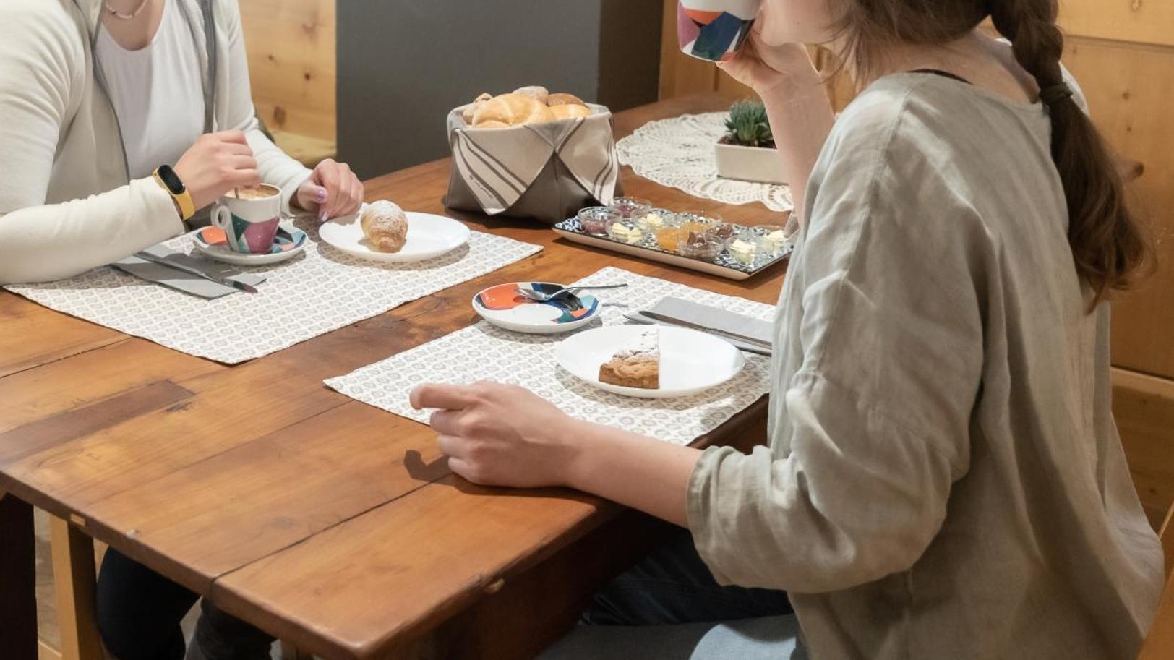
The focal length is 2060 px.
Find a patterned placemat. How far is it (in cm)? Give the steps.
Pixel: (276, 303)
Endpoints: (11, 290), (536, 251)
Apparent size = sqrt((536 - 11)^2 + (290 - 251)^2) = 526 px
True size ≈ 49.1 cm
Distance = focal length * true size / apparent size = 2060 * 49.1 / 526 = 192.3 cm
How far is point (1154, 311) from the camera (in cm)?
261.6
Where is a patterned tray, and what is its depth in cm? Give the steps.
Pixel: (672, 258)
Endpoints: (551, 226), (782, 261)
Apparent size = sqrt((782 - 551)^2 + (261 - 226)^2) = 234 px
True size ≈ 22.9 cm
Distance = focal length * true size / apparent size = 2060 * 22.9 / 234 = 201.6 cm
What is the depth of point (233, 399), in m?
1.713
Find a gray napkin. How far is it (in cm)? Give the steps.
Pixel: (185, 277)
Endpoints: (111, 262), (262, 281)
Apparent size = sqrt((262 - 111)^2 + (281 - 262)^2) = 152 px
True size ≈ 14.5 cm
Distance = focal length * true size / apparent size = 2060 * 14.5 / 152 = 196.5 cm
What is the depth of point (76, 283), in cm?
196.7
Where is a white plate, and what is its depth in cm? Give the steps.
Pixel: (677, 358)
Endpoints: (556, 352), (742, 363)
Apparent size = sqrt((742 - 556)^2 + (363 - 352)^2) = 186 px
True size ≈ 16.1 cm
Distance = focal length * true size / apparent size = 2060 * 16.1 / 186 = 178.3 cm
